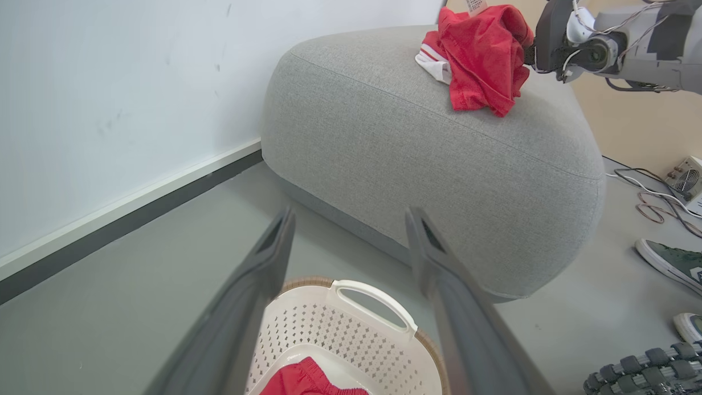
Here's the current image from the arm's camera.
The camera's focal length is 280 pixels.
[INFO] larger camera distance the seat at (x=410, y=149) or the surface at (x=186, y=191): The surface at (x=186, y=191)
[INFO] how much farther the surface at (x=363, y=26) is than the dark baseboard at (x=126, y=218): 35.9 cm
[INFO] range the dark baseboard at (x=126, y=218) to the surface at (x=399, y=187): 46.5 cm
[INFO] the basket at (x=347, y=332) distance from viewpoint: 36.3 cm
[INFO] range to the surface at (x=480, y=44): 35.0 cm
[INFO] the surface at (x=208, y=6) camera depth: 42.9 cm
